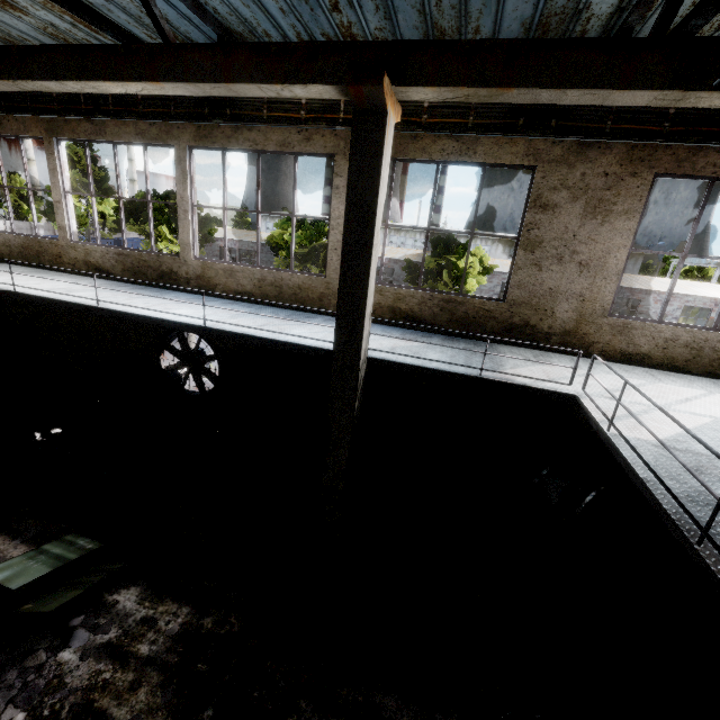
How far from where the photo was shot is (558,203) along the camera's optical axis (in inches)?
274

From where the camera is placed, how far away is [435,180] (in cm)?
747

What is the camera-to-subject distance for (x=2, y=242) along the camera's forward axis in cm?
1097

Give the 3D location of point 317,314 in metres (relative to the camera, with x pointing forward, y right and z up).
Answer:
(8.95, -1.05, 1.13)

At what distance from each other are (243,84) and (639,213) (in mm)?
7091

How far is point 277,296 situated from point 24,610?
701cm

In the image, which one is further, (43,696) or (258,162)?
(258,162)

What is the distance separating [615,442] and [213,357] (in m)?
9.34

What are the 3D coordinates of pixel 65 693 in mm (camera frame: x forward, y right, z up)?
(4688, -3831, -4343)

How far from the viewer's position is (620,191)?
6.66 meters

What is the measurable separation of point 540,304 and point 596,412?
129 inches

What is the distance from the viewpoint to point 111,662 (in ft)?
16.6

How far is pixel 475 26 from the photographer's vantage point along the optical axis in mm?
6051

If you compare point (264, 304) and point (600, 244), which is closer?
point (600, 244)

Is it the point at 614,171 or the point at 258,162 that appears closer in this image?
the point at 614,171

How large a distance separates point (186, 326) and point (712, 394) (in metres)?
9.69

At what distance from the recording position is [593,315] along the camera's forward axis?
24.2ft

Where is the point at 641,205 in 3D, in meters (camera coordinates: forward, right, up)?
(6.64, 5.20, 2.85)

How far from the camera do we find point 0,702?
14.9 ft

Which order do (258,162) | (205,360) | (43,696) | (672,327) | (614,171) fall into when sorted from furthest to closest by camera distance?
(205,360), (258,162), (672,327), (614,171), (43,696)

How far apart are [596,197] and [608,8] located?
8.87ft

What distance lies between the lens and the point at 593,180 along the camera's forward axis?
6723mm

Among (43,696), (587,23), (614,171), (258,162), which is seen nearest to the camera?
(43,696)
